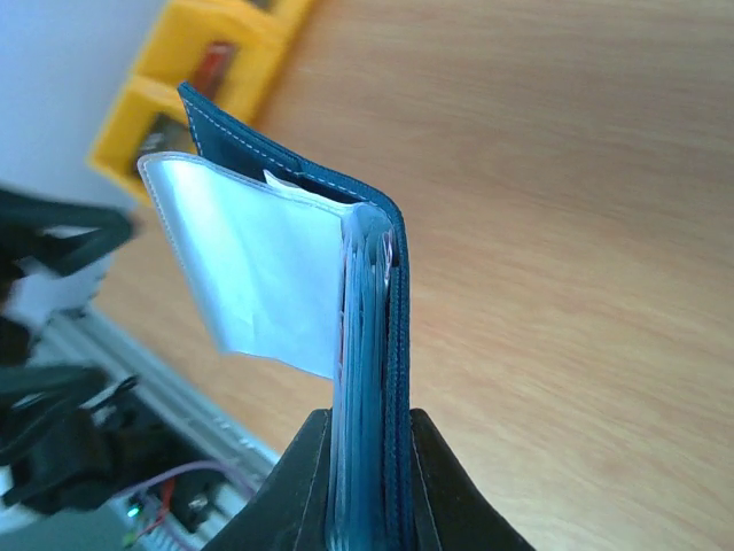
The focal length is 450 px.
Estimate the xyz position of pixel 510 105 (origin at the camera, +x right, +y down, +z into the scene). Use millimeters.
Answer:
(134, -152, 408)

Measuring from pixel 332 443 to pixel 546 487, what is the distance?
32.2 cm

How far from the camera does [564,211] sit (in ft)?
1.203

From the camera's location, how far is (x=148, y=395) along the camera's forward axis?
53.7 cm

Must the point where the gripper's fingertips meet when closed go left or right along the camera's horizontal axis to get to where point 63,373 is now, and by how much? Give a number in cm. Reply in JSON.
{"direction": "left", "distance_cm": 11.2}

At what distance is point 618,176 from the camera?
0.354 metres

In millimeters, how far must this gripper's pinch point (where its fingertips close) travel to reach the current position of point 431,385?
304

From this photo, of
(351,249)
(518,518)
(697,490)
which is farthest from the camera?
(518,518)

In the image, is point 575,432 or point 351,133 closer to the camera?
point 575,432

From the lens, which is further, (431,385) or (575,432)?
(431,385)

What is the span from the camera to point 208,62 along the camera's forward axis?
24.02 inches

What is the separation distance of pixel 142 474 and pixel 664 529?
18.06 inches

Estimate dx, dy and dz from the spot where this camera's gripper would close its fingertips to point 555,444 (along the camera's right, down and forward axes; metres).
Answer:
(0.143, 0.095, 0.239)

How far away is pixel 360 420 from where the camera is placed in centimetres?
7.2

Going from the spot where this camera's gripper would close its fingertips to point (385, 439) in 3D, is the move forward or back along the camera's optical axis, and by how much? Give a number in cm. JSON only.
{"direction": "back", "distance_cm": 2.4}

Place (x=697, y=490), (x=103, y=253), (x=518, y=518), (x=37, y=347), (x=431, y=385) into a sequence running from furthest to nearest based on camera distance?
1. (x=37, y=347)
2. (x=431, y=385)
3. (x=518, y=518)
4. (x=697, y=490)
5. (x=103, y=253)

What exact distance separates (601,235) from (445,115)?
7.27 inches

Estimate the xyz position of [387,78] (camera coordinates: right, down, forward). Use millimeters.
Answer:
(25, -206, 479)

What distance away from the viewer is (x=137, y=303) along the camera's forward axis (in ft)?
1.928

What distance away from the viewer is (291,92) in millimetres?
538

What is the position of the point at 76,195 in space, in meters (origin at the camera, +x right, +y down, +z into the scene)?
(-0.411, -0.109, 0.639)

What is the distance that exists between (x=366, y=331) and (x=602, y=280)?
12.67 inches

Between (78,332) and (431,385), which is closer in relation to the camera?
(431,385)

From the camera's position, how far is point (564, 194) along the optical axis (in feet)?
1.213

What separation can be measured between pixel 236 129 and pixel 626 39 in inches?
15.28

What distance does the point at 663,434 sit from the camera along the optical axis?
12.04 inches

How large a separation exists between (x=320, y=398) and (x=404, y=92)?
1.049 feet
